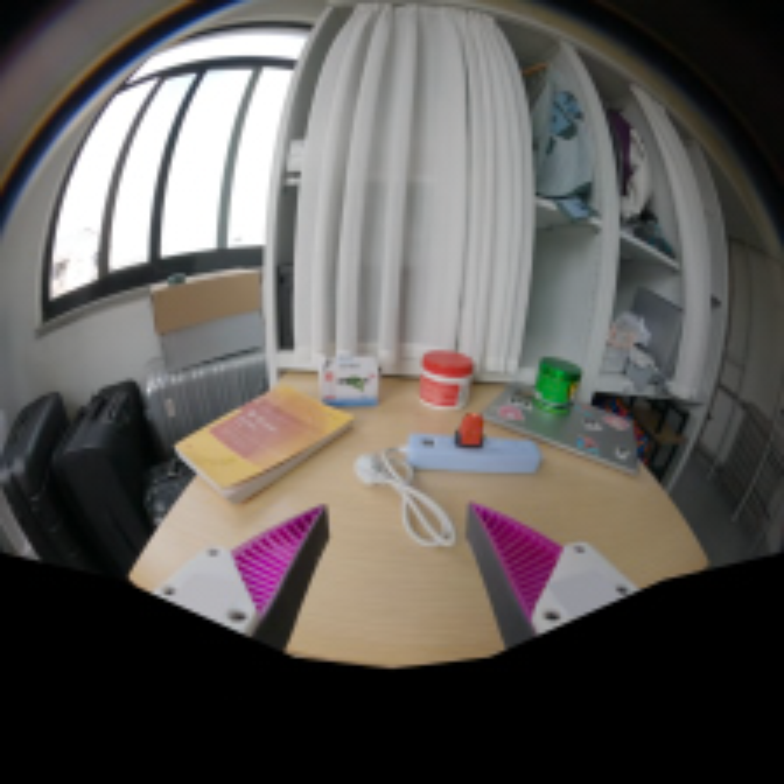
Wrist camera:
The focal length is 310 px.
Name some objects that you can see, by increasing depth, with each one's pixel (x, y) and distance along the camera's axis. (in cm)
yellow book: [257, 442]; 38.4 cm
blue power strip: [425, 449]; 39.0 cm
gray laptop: [600, 435]; 45.8 cm
green can: [558, 379]; 51.2 cm
small white box: [344, 379]; 52.8 cm
white jar with red lid: [446, 376]; 52.8 cm
silver suitcase: [180, 404]; 67.8 cm
cardboard box: [204, 299]; 68.5 cm
small white box: [614, 358]; 69.6 cm

